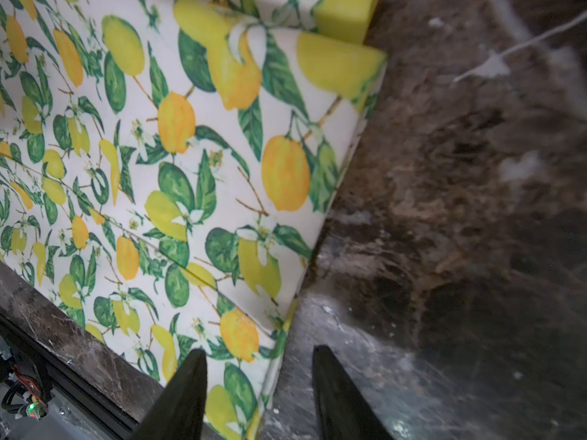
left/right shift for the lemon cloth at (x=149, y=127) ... left: 5.0 centimeters
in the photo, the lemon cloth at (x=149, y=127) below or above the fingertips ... above
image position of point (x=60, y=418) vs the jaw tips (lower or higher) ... lower
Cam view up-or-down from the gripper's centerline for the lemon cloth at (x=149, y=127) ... up
